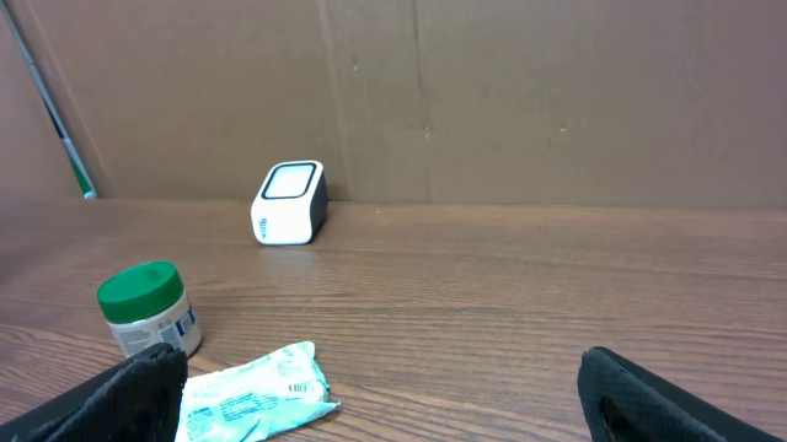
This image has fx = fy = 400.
the jar depth value: 0.338 meters
sideways offset of the jar from fingertips: 0.212 meters left
